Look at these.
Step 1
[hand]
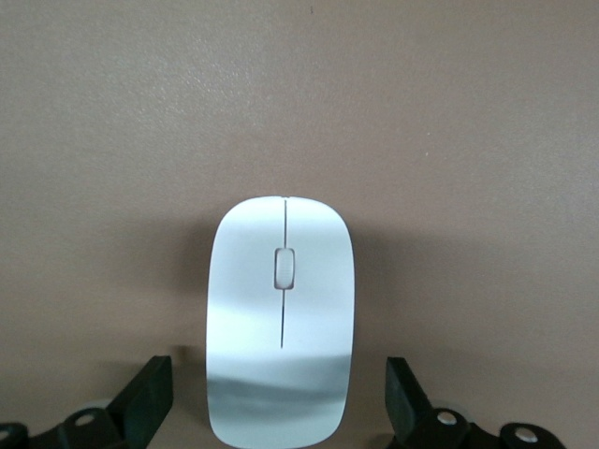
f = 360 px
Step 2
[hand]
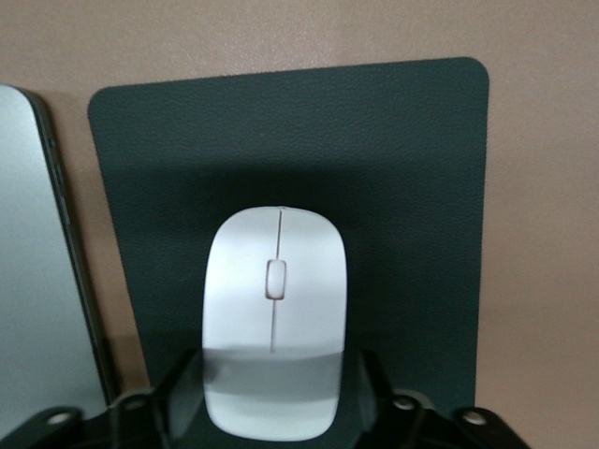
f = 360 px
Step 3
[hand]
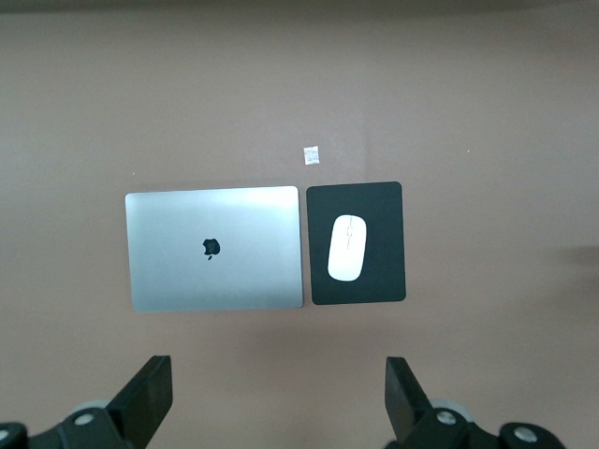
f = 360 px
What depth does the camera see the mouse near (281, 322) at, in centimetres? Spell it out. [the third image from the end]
fourteen centimetres
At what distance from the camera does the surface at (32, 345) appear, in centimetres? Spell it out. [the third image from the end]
fifteen centimetres
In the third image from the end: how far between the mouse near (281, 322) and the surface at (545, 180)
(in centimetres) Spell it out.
fourteen centimetres
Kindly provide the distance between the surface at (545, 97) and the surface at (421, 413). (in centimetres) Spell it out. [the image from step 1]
fifteen centimetres
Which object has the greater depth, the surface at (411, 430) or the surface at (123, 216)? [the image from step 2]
the surface at (123, 216)
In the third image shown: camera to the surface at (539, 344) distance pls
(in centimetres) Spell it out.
sixty-three centimetres
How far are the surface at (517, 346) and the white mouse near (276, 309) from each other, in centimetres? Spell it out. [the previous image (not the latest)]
thirteen centimetres
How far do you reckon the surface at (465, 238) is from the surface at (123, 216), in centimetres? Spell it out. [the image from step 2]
fifteen centimetres
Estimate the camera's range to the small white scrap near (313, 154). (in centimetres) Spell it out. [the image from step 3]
sixty-two centimetres
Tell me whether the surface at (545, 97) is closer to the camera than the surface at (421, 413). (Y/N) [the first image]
N
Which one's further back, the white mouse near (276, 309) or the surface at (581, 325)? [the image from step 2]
the surface at (581, 325)
